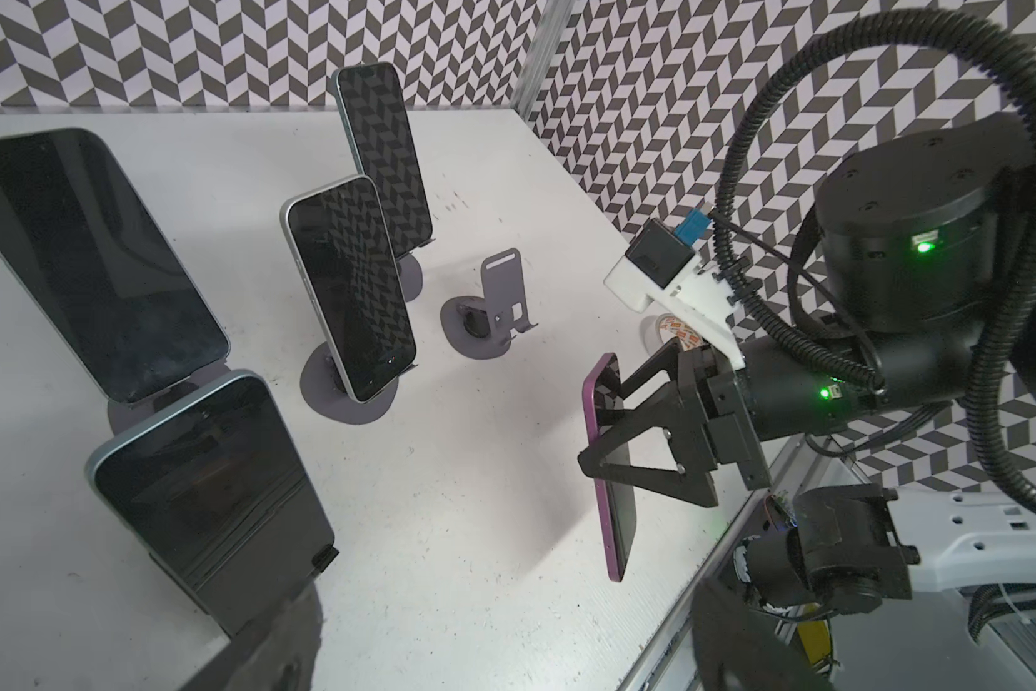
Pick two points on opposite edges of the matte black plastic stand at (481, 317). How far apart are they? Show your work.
Physical size ≈ 10.3 cm
Edge pixels: (452, 344), (523, 280)
Size in the image = √((523 - 452)² + (344 - 280)²) = 96 px
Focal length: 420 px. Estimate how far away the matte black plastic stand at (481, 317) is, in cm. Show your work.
Depth = focal length × physical size / size in the image = 420 × 10.3 / 96 = 45.1 cm
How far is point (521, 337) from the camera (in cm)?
50.6
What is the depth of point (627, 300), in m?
0.259
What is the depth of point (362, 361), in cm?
32.3
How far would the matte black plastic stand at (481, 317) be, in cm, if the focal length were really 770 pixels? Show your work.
Depth = focal length × physical size / size in the image = 770 × 10.3 / 96 = 82.6 cm
